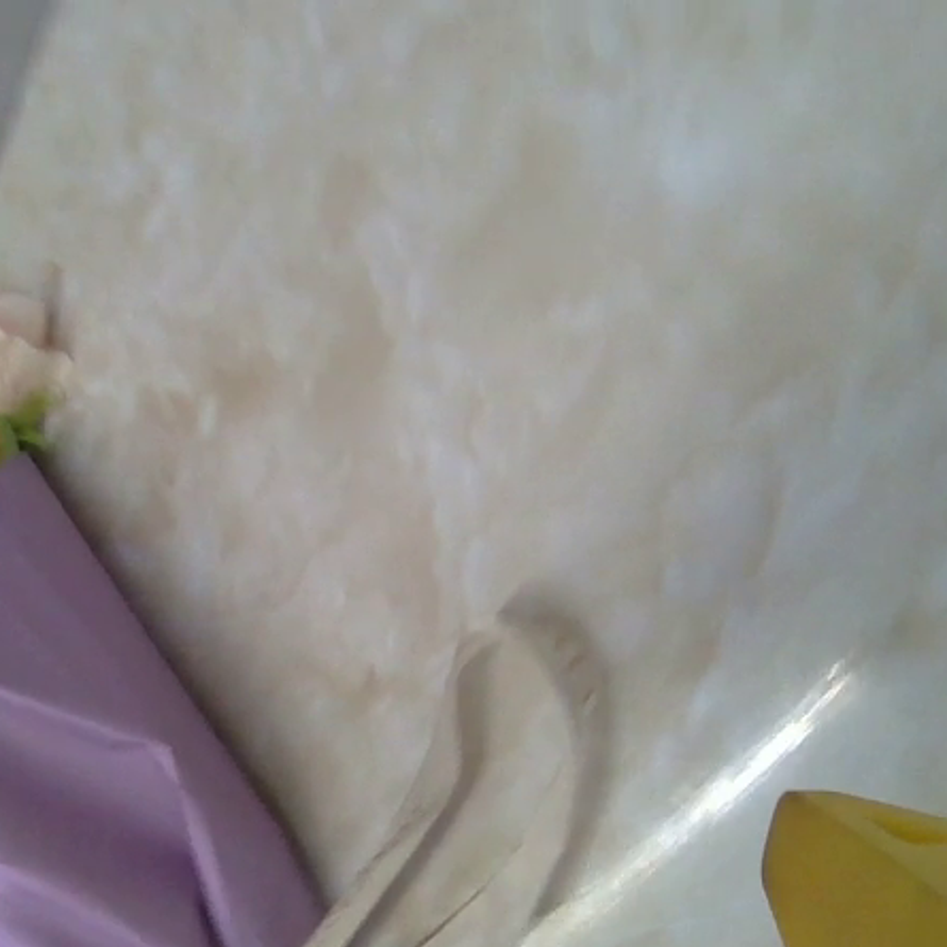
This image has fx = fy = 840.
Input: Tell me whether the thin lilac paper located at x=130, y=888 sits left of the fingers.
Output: Yes
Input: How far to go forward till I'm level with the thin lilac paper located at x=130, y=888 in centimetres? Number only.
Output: 12.9
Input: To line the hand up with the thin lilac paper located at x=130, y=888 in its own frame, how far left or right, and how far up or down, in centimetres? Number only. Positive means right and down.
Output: [-7.4, 16.0]
